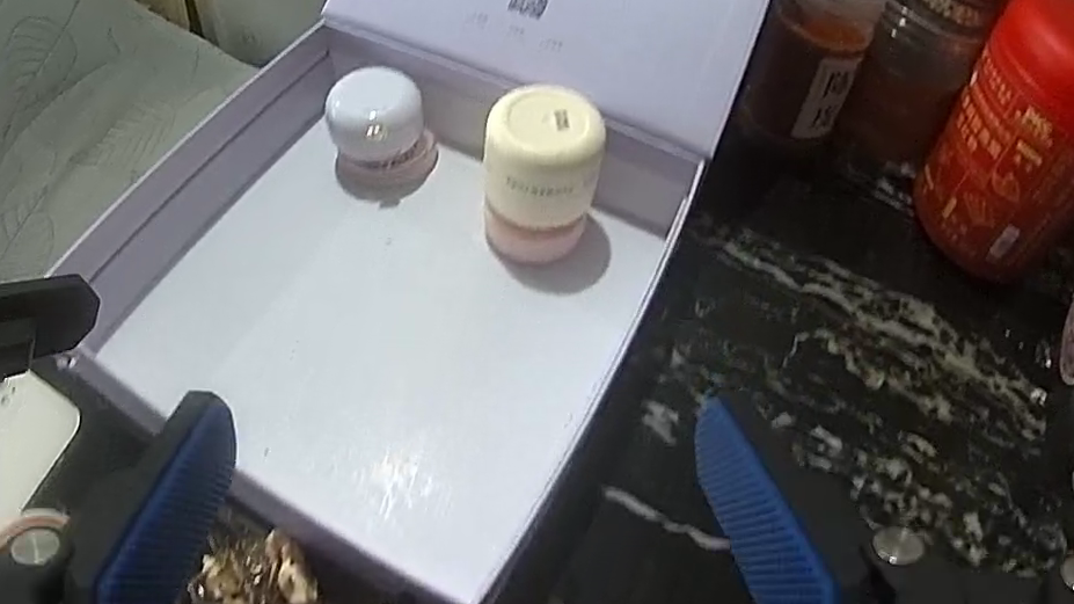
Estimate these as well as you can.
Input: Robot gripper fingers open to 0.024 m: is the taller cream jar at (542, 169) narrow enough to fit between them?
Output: No
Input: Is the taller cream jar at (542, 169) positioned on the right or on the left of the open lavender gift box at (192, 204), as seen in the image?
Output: Right
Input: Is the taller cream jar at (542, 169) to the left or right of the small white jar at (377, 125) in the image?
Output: Right
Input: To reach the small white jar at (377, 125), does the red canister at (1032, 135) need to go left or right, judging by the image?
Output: Left
